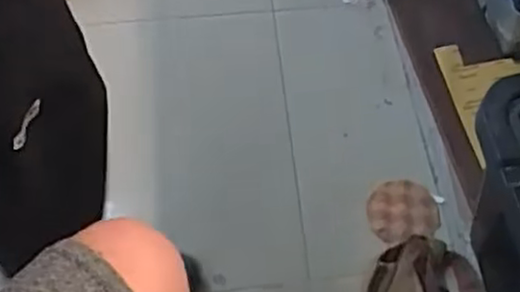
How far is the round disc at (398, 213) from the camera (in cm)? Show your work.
Opposite edges: (366, 213), (440, 213)
Actual size ≈ 12.8 cm
Size in the image = 440 - 366 = 74 px
Focal length ≈ 690 px
Depth = focal length × actual size / size in the image = 690 × 12.8 / 74 = 119.4 cm
